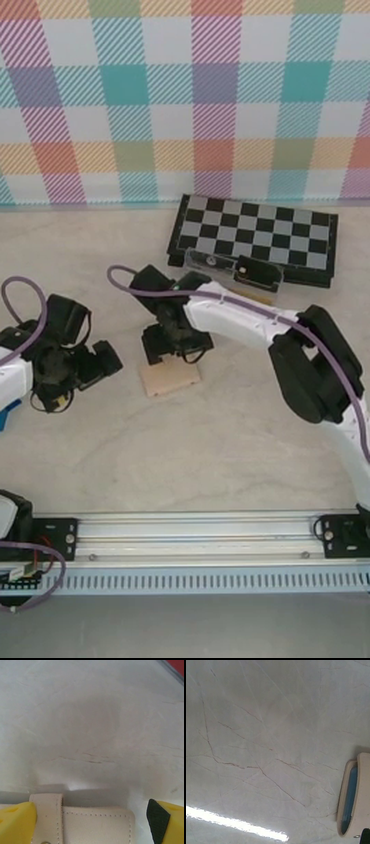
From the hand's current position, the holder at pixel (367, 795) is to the right.
